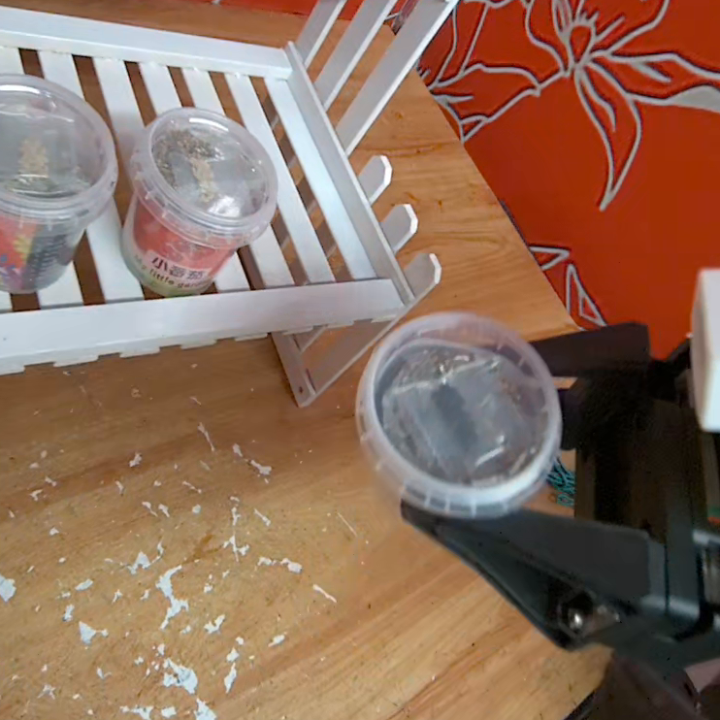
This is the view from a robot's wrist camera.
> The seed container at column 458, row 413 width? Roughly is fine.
Approximately 7 cm.
